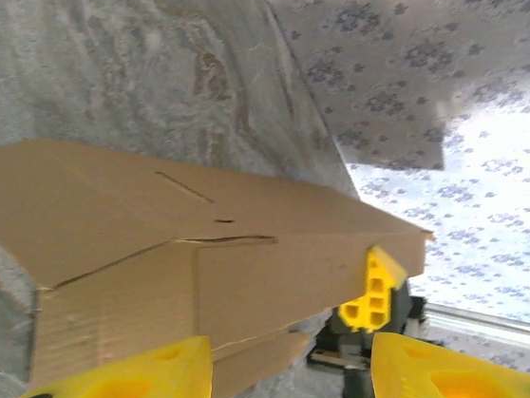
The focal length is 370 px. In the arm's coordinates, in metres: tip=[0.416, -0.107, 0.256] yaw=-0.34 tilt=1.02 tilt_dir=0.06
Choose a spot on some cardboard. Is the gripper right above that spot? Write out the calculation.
Cardboard: at (147, 253)
Spot straight below the gripper: (129, 301)
Error right in the picture ≈ 0.009 m
Error up in the picture ≈ 0.016 m
Picture right, in the arm's axes = (cos(yaw), sin(yaw)) = (cos(-0.34), sin(-0.34)) = (0.943, -0.333)
Picture up, in the arm's axes = (-sin(yaw), cos(yaw)) = (0.333, 0.943)
Move = error right * picture right + error up * picture up = 0.009 * (0.943, -0.333) + 0.016 * (0.333, 0.943) = (0.014, 0.012) m
New position = tip + move = (0.416, -0.107) + (0.014, 0.012) = (0.430, -0.095) m
Distance to move = sqrt(0.014^2 + 0.012^2) = 0.018 m
Lined up (within 0.02 m)? 0.018 < 0.02, so yes
